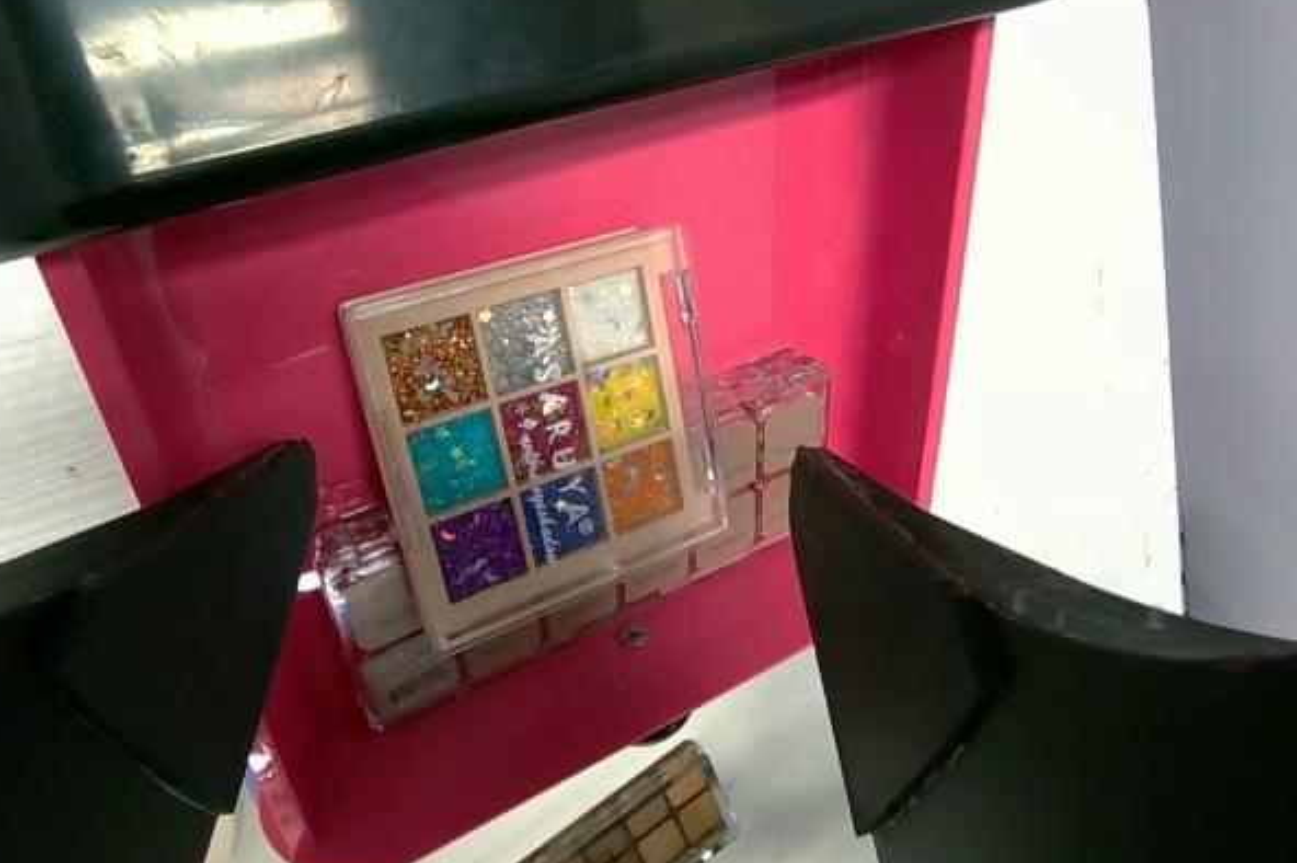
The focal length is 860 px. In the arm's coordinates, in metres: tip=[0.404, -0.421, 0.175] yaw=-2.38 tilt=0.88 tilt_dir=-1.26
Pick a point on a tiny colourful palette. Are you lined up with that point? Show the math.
Tiny colourful palette: at (540, 417)
Where the gripper would land if lowered straight down: (497, 437)
Error right in the picture ≈ 0.009 m
Error up in the picture ≈ 0.004 m
Picture right, in the arm's axes = (cos(yaw), sin(yaw)) = (cos(-2.38), sin(-2.38)) = (-0.724, -0.690)
Picture up, in the arm's axes = (-sin(yaw), cos(yaw)) = (0.690, -0.724)
Move = error right · picture right + error up · picture up = 0.009 · (-0.724, -0.690) + 0.004 · (0.690, -0.724) = (-0.004, -0.009) m
Goal = tip + move = (0.404, -0.421) + (-0.004, -0.009) = (0.400, -0.430) m
Length of the move = √((-0.004)² + (-0.009)²) = 0.010 m
Lined up (within 0.02 m)? 0.010 < 0.02, so yes
